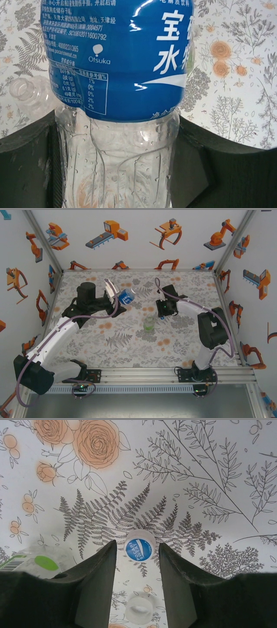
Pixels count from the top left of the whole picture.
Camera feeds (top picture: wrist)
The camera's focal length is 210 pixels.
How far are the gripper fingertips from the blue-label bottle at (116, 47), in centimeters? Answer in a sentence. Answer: I estimate 8.9 cm.
